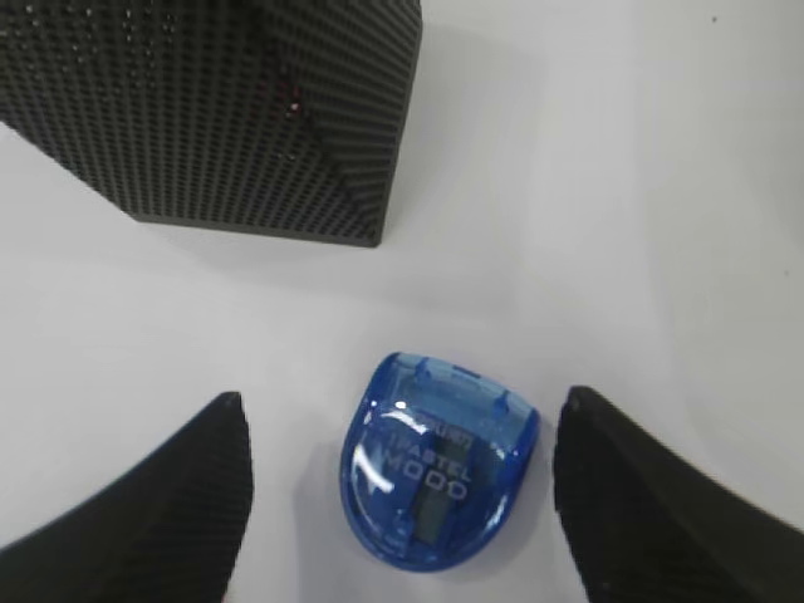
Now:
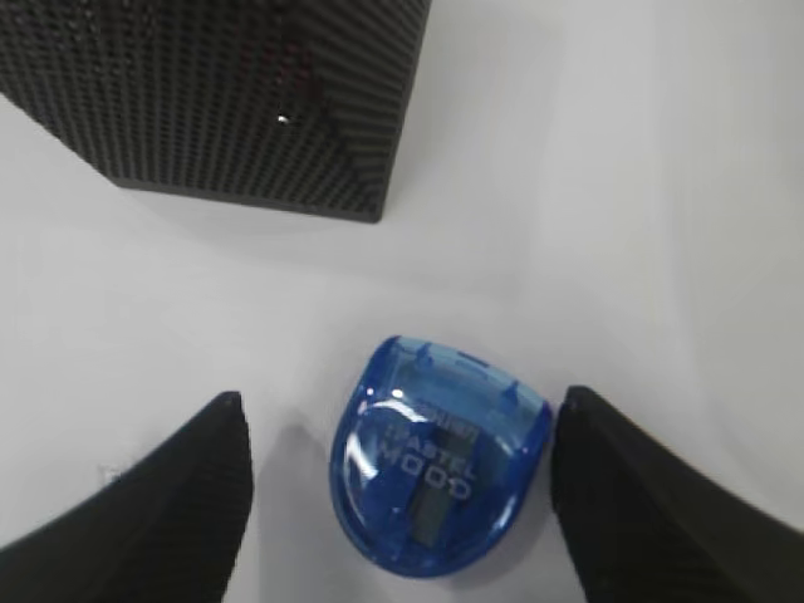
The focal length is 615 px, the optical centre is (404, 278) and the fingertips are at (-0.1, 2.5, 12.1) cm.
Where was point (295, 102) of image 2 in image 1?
[290, 133]
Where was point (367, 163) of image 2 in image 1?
[365, 193]
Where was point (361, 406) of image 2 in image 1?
[366, 417]
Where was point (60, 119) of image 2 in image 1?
[71, 153]
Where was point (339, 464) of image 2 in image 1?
[348, 471]
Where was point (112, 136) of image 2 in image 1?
[119, 168]
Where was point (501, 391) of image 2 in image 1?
[493, 400]
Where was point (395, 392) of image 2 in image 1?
[398, 404]
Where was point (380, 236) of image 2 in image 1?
[379, 260]
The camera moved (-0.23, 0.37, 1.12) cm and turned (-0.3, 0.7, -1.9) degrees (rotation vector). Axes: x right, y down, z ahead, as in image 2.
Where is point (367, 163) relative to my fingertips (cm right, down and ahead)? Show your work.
In image 1: (365, 193)
Lens distortion: small
Corrected for the turn = (365, 193) rotated by (0.3, -0.7, 1.9) degrees = (360, 188)
Parallax in y = 188 − 163 = 25 px
Pixels from centre = 188 − 278 = -90 px
Depth = (focal length × move down − pixels from centre × move ahead) / parallax = (615 × 0.37 − (-90) × 1.12) / 25 = (227.55 − (-100.8)) / 25 = 328.35 / 25 = 13.1 cm
Right of the camera = (x − centre x) × depth / focal length = (367 − 404) × 13.1 / 615 = -0.8 cm
Down from the camera = (y − centre y) × depth / focal length = (163 − 278) × 13.1 / 615 = -2.4 cm
Offset = (right, down, depth) − fingertips = (-0.8, -2.4, 13.1) − (-0.1, 2.5, 12.1) = (-0.7, -4.9, 1.0) cm
Is that point where the fingertips would close? no
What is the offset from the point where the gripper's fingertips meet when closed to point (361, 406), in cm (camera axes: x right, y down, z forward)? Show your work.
In image 1: (366, 417)
Lens distortion: small
Corrected for the turn = (366, 417) rotated by (0.3, -0.7, 1.9) degrees = (354, 412)
Parallax in x = 354 − 361 = -7 px, too small to triangulate
Estimated depth ≈ 11.8 cm
Right of the camera = (x − centre x) × depth / focal length = (361 − 404) × 11.8 / 615 = -0.8 cm
Down from the camera = (y − centre y) × depth / focal length = (406 − 278) × 11.8 / 615 = 2.5 cm
Offset = (right, down, depth) − fingertips = (-0.8, 2.5, 11.8) − (-0.1, 2.5, 12.1) = (-0.7, 0.0, -0.3) cm
Is that point where the fingertips would close? yes
